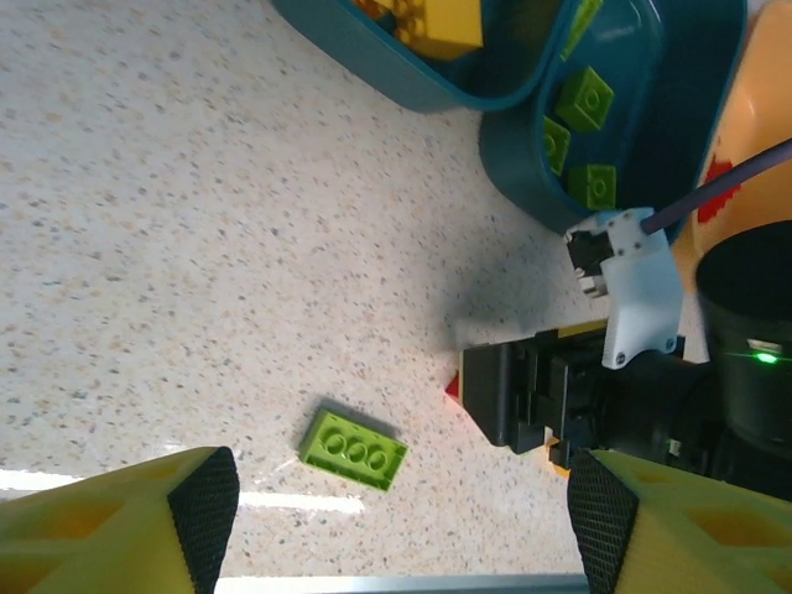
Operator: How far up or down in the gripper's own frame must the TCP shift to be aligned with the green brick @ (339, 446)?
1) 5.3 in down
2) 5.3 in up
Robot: 1
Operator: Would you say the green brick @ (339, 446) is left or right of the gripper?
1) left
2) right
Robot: 1
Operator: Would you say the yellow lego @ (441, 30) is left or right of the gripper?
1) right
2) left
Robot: 1
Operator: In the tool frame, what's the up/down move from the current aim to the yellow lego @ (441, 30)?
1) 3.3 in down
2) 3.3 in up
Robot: 2
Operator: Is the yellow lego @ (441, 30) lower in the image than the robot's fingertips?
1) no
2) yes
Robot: 1
